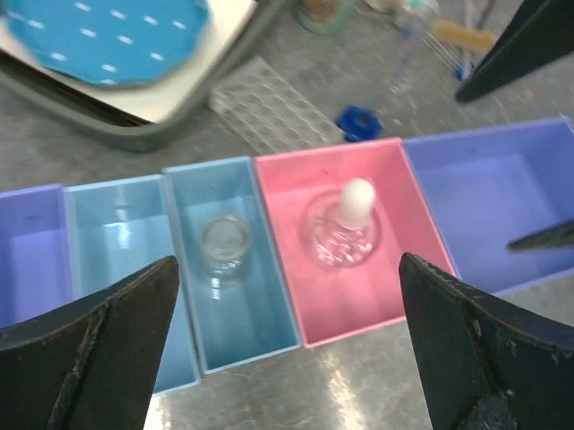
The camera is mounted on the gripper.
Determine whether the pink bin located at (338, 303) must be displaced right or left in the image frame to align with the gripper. left
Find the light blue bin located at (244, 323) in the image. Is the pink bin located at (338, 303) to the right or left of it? right
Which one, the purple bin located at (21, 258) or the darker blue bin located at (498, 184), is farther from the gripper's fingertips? darker blue bin
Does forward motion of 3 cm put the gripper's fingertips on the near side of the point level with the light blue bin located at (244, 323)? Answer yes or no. Yes
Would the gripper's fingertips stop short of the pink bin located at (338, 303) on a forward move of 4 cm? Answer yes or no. Yes
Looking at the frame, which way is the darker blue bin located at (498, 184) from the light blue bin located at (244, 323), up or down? up
